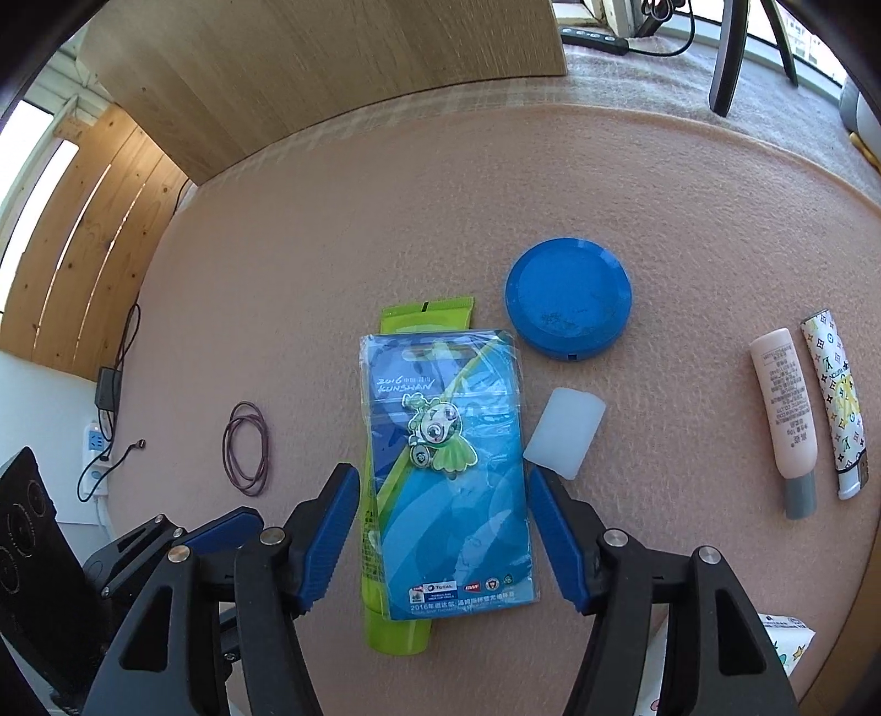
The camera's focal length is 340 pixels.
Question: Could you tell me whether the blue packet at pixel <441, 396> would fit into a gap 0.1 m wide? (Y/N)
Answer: Y

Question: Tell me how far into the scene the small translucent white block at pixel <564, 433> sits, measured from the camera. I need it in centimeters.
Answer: Approximately 11.2 cm.

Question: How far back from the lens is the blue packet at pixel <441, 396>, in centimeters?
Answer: I'd say 11.7 cm.

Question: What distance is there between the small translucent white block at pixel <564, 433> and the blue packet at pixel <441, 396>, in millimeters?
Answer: Looks like 45 mm.

